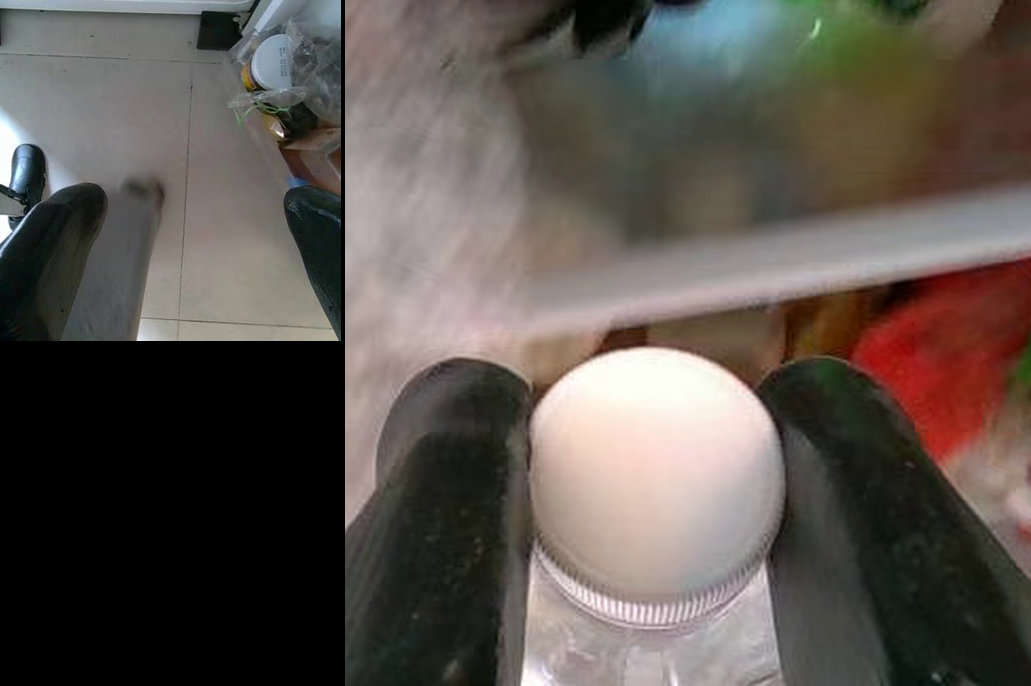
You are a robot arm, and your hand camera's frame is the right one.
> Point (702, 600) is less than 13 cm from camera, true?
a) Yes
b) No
a
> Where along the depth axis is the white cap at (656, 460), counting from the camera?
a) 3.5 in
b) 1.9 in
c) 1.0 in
a
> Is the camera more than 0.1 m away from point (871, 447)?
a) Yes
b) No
b
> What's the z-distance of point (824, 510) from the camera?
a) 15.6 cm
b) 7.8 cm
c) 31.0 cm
b
